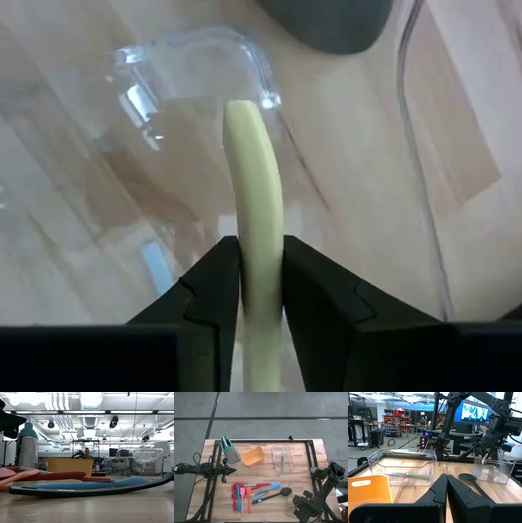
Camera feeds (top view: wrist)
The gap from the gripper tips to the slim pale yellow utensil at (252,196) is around 3cm.
